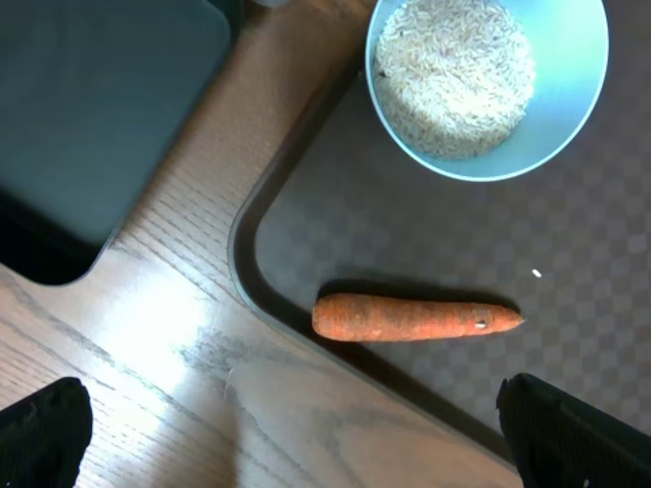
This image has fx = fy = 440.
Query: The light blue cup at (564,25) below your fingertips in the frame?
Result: no
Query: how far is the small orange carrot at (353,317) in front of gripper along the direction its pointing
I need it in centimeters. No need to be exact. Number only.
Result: 14
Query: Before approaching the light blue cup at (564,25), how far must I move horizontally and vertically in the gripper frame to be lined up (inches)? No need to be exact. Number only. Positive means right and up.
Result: (6, 3)
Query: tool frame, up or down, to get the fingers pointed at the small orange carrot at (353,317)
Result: down
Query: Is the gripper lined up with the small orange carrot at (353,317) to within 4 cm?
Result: no
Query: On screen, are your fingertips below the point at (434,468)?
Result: no
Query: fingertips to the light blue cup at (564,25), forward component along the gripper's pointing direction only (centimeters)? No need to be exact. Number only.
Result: 18
